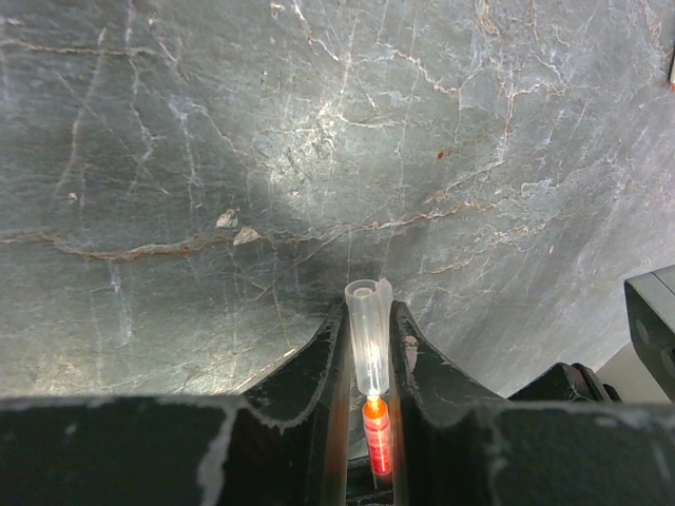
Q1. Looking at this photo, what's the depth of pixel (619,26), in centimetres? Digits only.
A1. 15.3

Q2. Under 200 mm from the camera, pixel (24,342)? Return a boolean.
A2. true

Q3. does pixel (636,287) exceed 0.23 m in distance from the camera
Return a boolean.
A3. false

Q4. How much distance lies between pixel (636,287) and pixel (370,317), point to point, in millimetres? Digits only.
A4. 103

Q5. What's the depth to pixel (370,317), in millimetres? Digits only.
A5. 145

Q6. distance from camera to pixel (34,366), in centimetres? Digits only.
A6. 10.4

